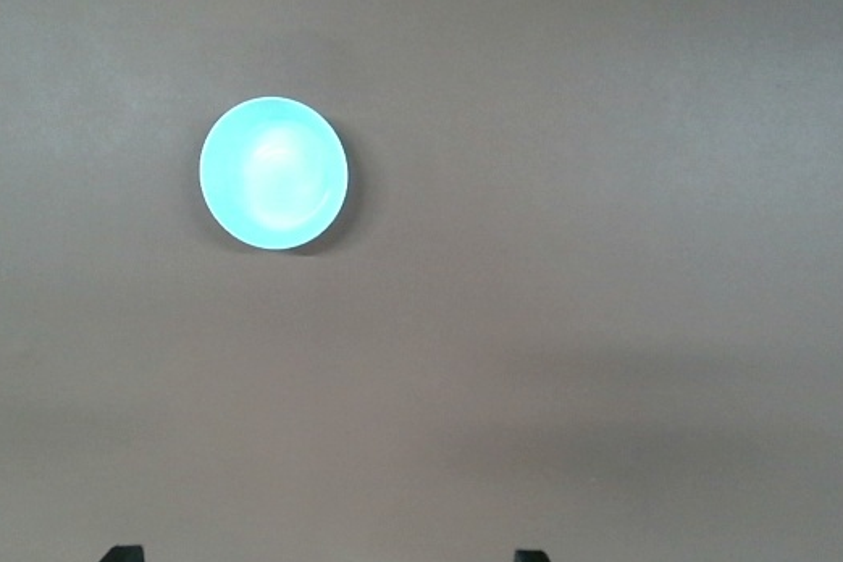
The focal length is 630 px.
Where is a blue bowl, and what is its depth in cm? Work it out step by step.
Location: (273, 165)
Opposite edges: (272, 97), (272, 249)
Size in the image = 249 - 97 = 152 px
True size: about 12.3 cm
Depth = focal length * true size / size in the image = 630 * 12.3 / 152 = 51.0 cm
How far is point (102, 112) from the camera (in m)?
0.536
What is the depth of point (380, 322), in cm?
57.3
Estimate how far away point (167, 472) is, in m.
0.603
